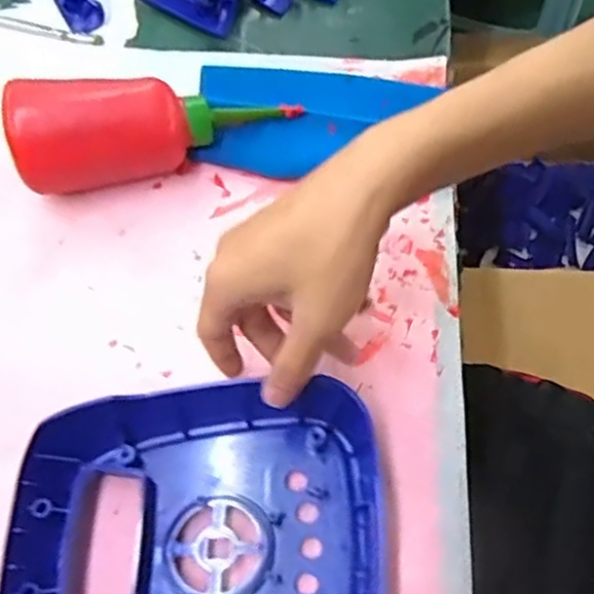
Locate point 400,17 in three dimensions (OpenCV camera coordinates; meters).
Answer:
(0.080, -0.208, 0.534)

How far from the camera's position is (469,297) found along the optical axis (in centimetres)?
90.1

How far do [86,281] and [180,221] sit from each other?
2.71 inches

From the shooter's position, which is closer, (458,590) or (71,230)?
(458,590)

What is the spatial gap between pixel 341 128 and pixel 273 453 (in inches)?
8.82

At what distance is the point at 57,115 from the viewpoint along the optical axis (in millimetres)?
424

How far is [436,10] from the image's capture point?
20.97 inches

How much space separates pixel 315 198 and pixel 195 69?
0.762 ft

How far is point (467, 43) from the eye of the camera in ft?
3.63

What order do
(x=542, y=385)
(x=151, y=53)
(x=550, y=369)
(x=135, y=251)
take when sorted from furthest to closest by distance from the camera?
(x=550, y=369) → (x=542, y=385) → (x=151, y=53) → (x=135, y=251)

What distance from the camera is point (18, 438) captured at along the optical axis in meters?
0.40

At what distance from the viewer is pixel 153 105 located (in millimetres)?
441

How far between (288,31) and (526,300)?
0.52 meters

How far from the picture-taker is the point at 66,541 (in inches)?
13.97

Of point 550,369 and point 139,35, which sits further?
point 550,369

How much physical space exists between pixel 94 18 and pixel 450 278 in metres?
0.32

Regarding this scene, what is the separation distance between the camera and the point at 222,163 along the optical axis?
0.47 meters

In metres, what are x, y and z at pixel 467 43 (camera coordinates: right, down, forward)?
(0.274, -0.398, 1.107)

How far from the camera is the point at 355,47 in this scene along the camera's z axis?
52.0 centimetres

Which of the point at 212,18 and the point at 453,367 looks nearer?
the point at 453,367

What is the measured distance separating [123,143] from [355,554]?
28.0 cm

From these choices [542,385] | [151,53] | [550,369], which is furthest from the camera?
[550,369]

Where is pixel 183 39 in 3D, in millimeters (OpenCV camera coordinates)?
(-79, -185, 535)
